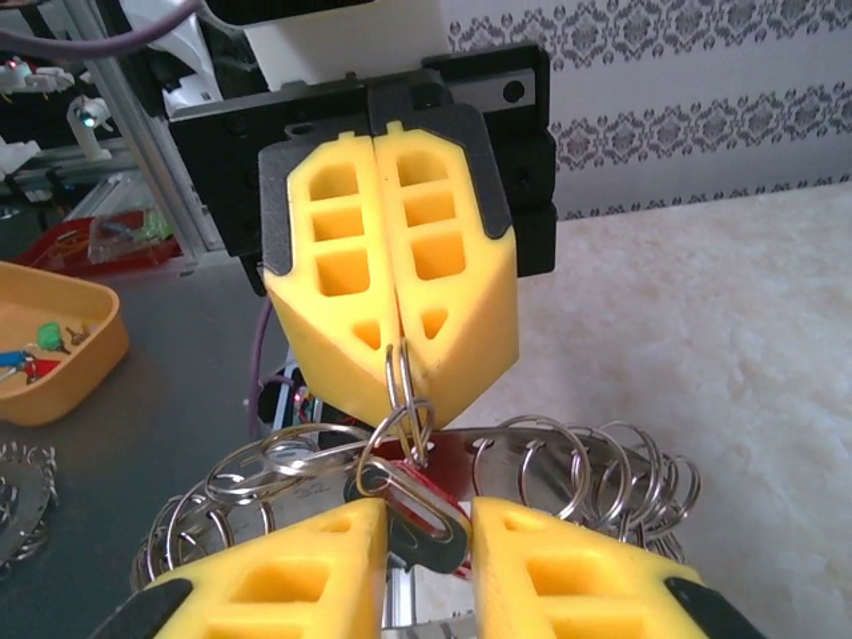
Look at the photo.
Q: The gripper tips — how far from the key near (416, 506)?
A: 0.5 cm
